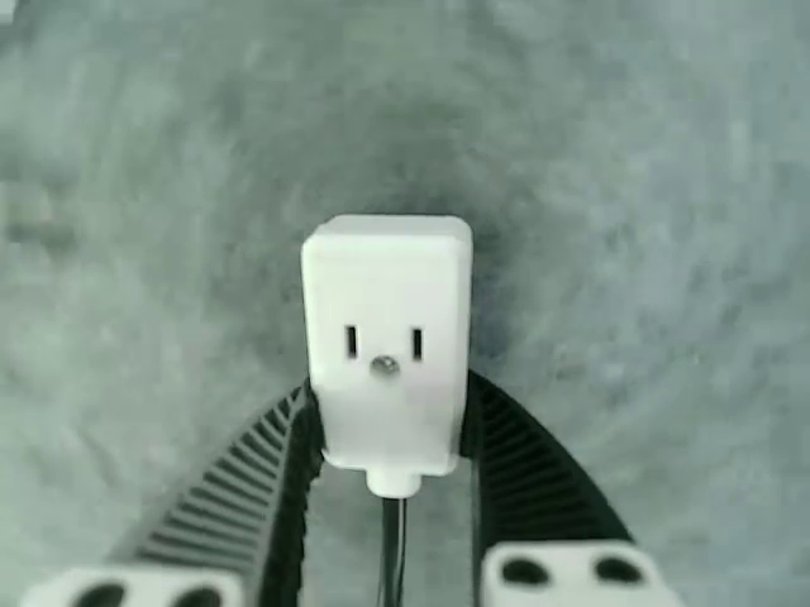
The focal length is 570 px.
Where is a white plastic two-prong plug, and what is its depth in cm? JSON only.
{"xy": [386, 277], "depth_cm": 10.3}
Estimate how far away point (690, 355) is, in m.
0.130
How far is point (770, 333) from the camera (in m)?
0.129
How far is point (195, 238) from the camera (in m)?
0.123
